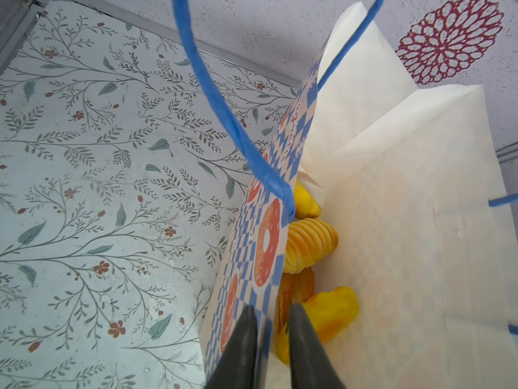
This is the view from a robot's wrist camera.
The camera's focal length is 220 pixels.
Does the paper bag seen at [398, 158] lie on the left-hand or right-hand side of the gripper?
right
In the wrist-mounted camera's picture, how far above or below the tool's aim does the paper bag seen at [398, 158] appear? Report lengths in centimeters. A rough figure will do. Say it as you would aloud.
one centimetre up
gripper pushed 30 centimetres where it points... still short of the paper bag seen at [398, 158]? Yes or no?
no
